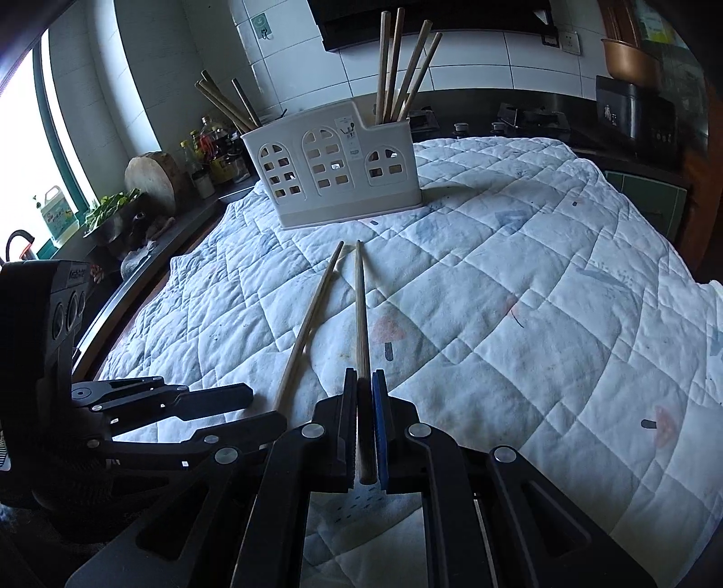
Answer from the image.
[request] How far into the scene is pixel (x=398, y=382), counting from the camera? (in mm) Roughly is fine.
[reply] roughly 163 millimeters
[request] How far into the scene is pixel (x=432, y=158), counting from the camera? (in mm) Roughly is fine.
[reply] roughly 434 millimeters
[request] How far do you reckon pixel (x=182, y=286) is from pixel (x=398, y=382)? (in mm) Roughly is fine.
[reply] roughly 350 millimeters
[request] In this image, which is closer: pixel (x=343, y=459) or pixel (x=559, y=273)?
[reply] pixel (x=343, y=459)
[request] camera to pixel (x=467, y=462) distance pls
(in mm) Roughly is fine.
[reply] roughly 69 millimeters
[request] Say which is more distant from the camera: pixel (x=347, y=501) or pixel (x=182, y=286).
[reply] pixel (x=182, y=286)
